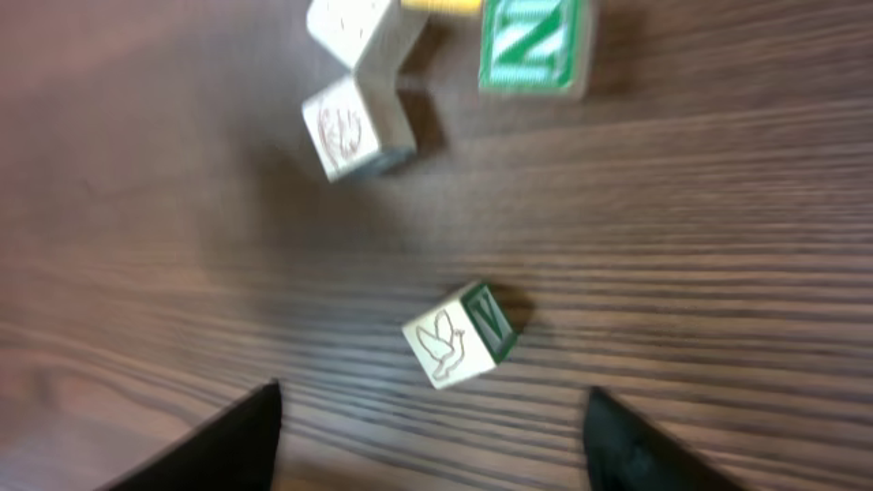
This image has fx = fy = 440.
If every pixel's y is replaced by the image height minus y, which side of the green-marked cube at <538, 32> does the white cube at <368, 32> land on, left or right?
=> Left
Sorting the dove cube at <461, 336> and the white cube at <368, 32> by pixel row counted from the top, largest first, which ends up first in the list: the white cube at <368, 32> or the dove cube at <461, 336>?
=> The dove cube
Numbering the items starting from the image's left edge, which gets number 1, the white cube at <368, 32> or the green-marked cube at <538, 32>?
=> The white cube
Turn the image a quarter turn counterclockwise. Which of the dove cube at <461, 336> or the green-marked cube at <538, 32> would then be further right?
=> The dove cube
